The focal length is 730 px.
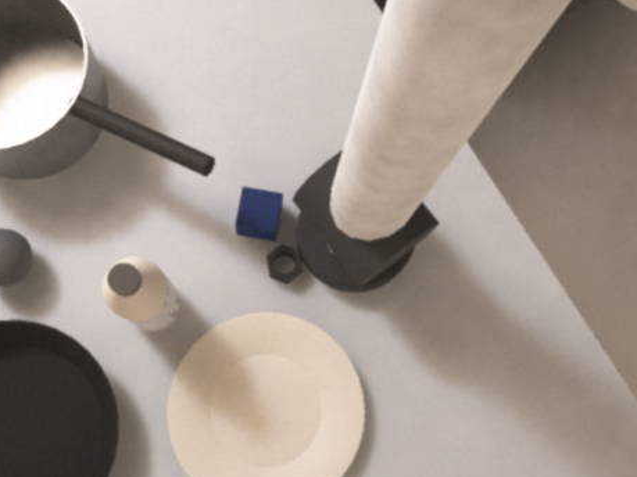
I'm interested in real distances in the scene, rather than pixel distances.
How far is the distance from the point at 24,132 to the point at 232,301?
1.066 ft

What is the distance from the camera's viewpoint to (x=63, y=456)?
0.789 m

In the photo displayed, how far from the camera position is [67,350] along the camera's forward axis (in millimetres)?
797

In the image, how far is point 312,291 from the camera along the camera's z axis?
852 millimetres

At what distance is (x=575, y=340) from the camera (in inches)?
33.78

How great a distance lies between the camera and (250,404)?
815mm

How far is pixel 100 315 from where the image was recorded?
831mm

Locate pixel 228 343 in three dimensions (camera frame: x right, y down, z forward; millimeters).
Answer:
(-103, 119, 820)

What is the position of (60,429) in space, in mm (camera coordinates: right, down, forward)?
(-289, 213, 795)

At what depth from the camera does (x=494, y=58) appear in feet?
1.166

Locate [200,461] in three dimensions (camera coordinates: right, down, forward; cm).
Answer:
(-13.0, 24.5, 78.8)

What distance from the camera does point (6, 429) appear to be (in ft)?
2.598

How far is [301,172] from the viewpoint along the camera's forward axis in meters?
0.884
